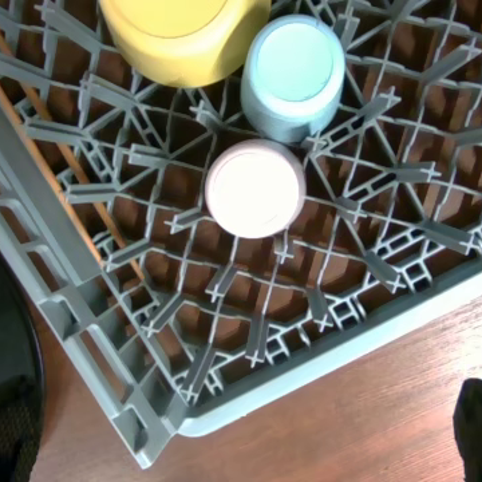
To be level with the large grey lattice dishwasher rack located at column 364, row 276, the gripper must still advance 25.2 cm.
The up/down offset of the yellow bowl located at column 184, row 39 from the tool axis, in the gripper's own frame, is 7.3 cm up.
The axial distance from the jaws to the yellow bowl located at column 184, row 39 is 22.4 cm.
